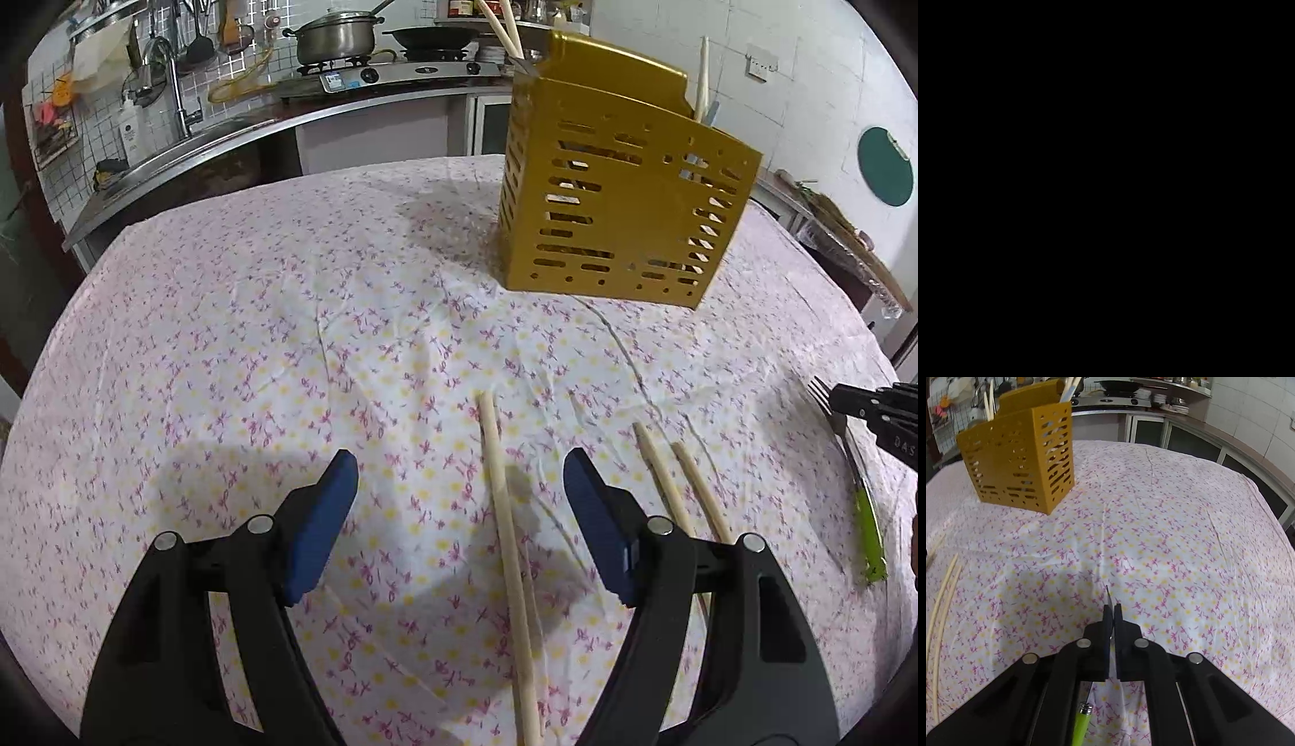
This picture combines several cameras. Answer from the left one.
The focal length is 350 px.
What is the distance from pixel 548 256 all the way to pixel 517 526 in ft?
0.49

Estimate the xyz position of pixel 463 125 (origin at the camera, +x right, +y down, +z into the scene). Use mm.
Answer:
(19, -827, 1014)

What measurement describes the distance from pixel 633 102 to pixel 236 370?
0.816 ft

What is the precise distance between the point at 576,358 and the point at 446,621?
142mm

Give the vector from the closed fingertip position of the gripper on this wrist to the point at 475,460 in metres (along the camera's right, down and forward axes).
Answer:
(0.007, 0.005, 0.016)

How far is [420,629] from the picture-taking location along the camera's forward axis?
0.334ft

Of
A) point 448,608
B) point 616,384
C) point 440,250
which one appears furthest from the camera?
point 440,250

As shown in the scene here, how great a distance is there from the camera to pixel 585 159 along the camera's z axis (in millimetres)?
151

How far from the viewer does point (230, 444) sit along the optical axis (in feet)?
0.46

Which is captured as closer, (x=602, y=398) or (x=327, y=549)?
(x=327, y=549)

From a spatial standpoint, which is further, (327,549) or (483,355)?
(483,355)

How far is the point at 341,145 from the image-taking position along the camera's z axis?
0.80m

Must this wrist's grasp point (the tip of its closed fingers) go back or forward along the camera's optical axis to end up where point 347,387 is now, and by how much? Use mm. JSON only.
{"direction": "forward", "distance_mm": 34}

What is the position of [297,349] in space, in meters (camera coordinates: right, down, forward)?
(-0.087, -0.009, 0.178)

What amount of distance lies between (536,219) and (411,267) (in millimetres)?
86

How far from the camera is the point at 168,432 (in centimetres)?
13.9

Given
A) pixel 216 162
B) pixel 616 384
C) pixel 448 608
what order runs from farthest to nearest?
pixel 216 162 > pixel 616 384 > pixel 448 608

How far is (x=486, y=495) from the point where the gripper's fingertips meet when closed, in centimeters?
2.2

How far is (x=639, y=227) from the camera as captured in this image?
0.18 meters

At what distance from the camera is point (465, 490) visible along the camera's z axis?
137 mm

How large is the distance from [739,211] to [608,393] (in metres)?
0.16

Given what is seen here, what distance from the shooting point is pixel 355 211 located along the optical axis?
0.889 feet

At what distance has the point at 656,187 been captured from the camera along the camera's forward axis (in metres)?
0.16

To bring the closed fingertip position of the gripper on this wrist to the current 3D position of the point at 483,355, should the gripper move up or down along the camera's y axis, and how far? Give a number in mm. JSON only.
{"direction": "up", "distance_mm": 41}

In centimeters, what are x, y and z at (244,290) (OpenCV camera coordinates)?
(-14.6, -5.2, 20.7)

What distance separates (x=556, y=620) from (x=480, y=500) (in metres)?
0.06
